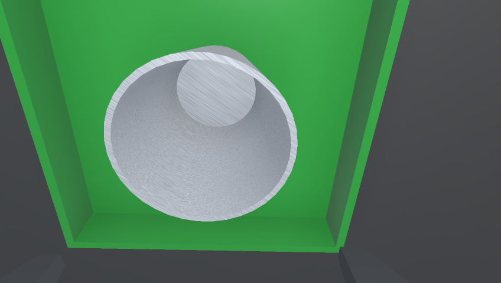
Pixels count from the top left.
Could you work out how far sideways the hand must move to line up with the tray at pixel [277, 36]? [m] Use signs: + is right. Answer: 0.036
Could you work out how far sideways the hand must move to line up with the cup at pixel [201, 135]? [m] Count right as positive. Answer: -0.018
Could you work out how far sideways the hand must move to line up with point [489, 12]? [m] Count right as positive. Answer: 0.177
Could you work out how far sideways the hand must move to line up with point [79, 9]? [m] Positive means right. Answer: -0.091
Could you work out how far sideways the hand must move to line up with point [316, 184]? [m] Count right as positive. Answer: 0.075
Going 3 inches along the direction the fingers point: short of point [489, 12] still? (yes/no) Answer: yes
